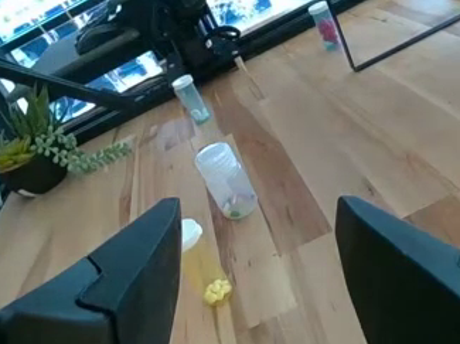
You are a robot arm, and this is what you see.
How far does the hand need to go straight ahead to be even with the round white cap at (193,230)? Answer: 16.2 cm
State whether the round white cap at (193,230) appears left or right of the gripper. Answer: left
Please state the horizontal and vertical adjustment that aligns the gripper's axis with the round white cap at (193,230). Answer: 3.1 cm to the left and 10.6 cm down
